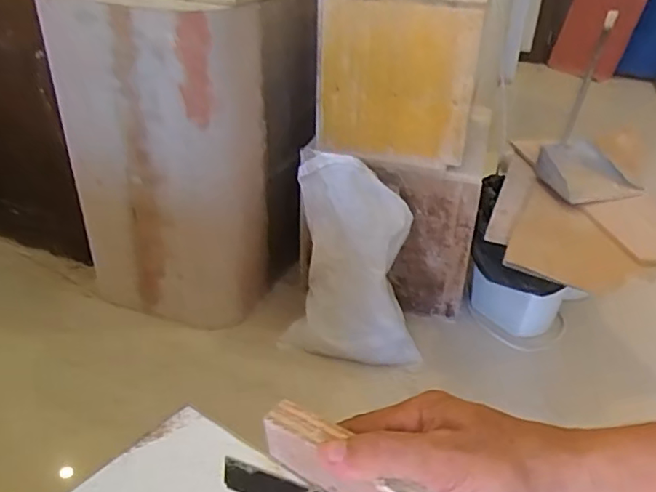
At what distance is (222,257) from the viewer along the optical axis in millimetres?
1616

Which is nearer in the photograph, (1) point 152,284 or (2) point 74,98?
(2) point 74,98

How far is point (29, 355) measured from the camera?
4.920 ft

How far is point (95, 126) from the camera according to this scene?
130.7 cm

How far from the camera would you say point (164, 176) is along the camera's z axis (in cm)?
143.0

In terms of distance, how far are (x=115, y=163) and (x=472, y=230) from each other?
906 millimetres

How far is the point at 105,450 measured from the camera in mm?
1339

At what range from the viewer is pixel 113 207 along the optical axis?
1.433 metres

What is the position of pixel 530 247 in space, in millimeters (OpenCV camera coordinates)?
(458, 3, 1294)

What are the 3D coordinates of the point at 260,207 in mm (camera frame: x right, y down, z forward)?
(-184, -105, 1591)

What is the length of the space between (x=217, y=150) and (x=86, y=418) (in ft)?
2.339

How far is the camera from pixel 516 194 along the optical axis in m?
1.574

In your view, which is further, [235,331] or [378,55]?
[235,331]

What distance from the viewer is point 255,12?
4.441 ft

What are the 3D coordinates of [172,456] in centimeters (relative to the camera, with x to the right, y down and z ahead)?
(-8.4, 11.4, 31.5)

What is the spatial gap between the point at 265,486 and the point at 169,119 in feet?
3.859

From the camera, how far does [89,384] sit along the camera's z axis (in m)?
1.428

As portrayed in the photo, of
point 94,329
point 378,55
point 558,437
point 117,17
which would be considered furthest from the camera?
point 94,329

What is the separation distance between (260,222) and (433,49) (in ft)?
2.093

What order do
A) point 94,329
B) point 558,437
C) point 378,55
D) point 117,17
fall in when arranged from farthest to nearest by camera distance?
point 94,329 → point 378,55 → point 117,17 → point 558,437

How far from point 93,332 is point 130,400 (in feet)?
0.827

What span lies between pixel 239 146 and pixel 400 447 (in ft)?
4.192

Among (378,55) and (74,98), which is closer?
(74,98)
